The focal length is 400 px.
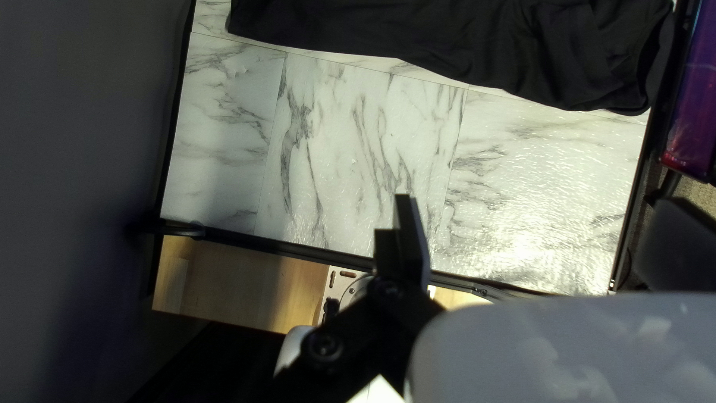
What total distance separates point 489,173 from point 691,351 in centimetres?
64.1

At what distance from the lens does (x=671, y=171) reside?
66.7cm

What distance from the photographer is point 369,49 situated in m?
0.650

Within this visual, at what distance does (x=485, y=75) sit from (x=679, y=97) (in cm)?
30.7

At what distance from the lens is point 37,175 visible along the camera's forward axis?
442 mm

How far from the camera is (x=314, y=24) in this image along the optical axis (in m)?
0.644

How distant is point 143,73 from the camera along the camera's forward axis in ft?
1.938

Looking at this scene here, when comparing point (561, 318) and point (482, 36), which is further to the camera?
point (482, 36)

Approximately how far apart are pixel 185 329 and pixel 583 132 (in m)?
0.949

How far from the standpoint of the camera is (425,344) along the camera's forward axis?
2.90 inches

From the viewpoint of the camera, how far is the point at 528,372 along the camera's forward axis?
0.209ft

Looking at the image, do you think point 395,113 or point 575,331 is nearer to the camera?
point 575,331

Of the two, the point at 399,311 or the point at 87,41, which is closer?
the point at 399,311

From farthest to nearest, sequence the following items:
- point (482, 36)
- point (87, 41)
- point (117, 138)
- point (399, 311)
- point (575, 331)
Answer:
point (482, 36), point (117, 138), point (87, 41), point (399, 311), point (575, 331)

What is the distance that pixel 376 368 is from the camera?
0.103 m

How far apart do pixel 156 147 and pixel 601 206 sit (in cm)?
75.3

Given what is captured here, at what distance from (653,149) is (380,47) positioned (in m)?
0.484

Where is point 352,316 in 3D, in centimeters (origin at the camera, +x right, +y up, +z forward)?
(-0.2, -2.6, 10.0)

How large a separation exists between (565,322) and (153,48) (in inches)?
26.96

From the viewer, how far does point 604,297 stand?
0.078 metres

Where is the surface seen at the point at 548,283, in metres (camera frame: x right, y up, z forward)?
(0.326, -0.124, 0.696)

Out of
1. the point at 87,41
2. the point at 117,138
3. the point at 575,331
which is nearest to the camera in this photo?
the point at 575,331

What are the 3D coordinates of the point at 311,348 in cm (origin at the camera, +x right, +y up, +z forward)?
(-1.1, -3.1, 9.1)
